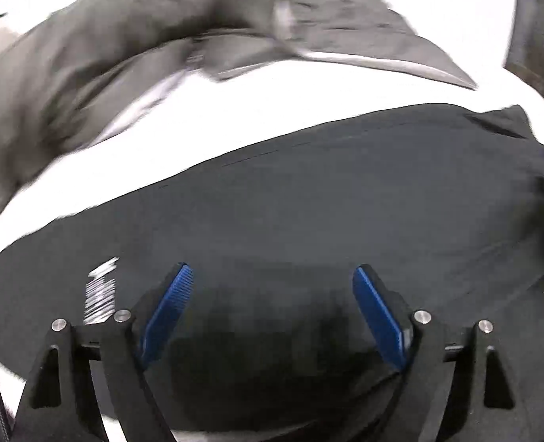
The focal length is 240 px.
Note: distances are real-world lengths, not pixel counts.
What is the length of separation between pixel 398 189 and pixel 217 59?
0.527 meters

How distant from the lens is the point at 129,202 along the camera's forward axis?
23.8 centimetres

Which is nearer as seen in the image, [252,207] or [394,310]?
[394,310]

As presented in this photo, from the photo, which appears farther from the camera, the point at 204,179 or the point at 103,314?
the point at 204,179

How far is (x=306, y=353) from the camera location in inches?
5.19

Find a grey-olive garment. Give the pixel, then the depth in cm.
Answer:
(140, 43), 39.9 cm

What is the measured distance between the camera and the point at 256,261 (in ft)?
0.587

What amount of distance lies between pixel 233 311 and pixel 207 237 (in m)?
0.072

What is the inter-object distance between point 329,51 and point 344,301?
1.816 ft

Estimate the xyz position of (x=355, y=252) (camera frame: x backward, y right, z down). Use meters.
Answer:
(-0.170, 0.061, 0.024)

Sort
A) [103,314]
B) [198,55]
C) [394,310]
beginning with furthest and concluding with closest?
[198,55]
[103,314]
[394,310]

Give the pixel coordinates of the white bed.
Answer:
(299, 90)

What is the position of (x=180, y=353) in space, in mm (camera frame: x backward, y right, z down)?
(-137, -61, 89)

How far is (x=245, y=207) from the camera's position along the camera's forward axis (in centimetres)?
21.9

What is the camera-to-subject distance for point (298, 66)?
0.472 meters

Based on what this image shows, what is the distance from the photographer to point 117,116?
0.415 m

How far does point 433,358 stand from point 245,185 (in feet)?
0.699

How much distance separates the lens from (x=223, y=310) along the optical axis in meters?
0.156

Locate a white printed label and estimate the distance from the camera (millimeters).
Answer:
[100, 288], 177 millimeters

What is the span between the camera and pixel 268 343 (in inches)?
5.46
